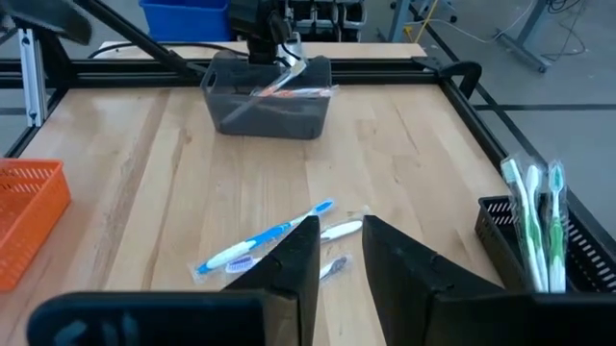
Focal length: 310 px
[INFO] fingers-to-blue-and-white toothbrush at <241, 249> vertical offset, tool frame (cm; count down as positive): +15.6
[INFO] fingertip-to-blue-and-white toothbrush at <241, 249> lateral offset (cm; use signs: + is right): -9.2
